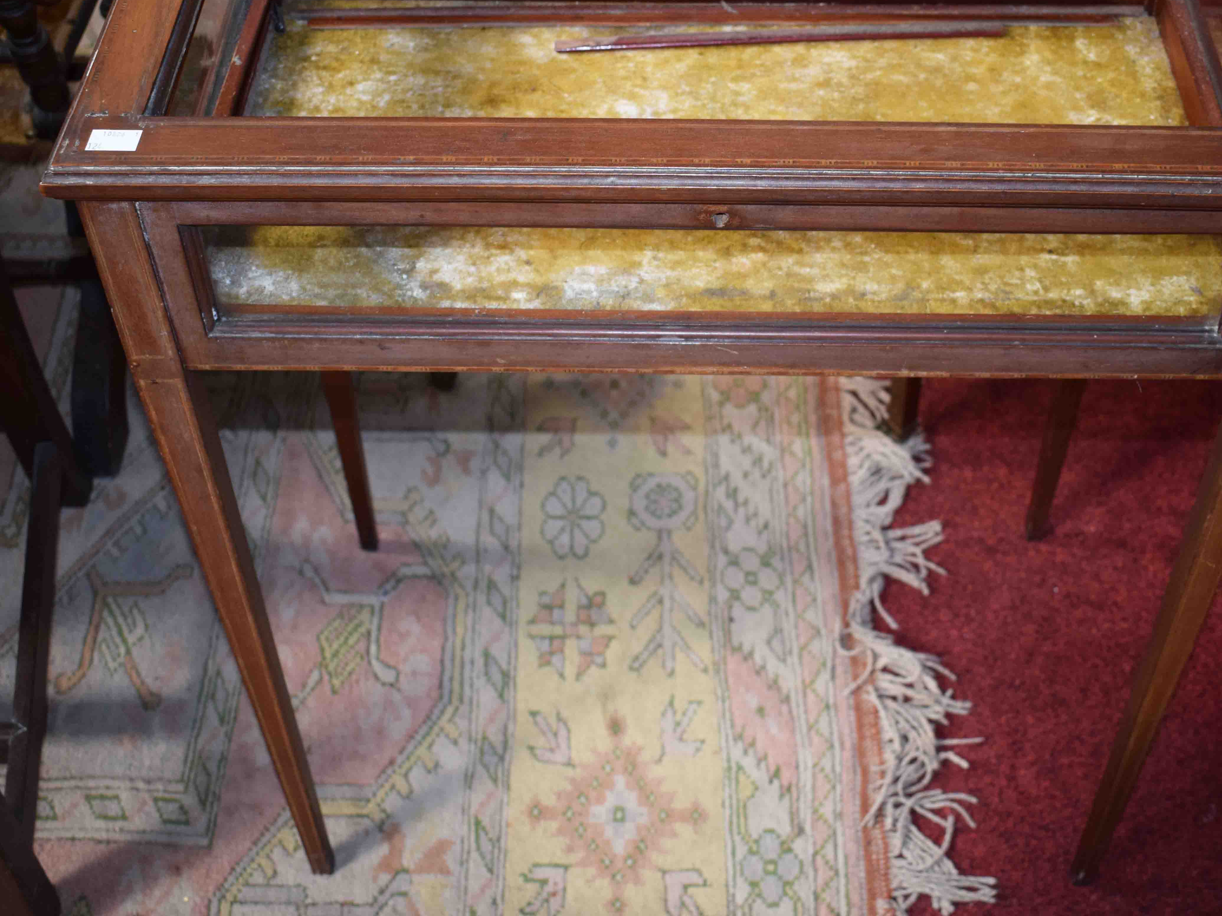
The distance from the camera to the glass panel seen at <722, 271> comes out to 1.2 metres.
The wooden leg foot seen at <202, 503> sits 1.3 metres from the camera.
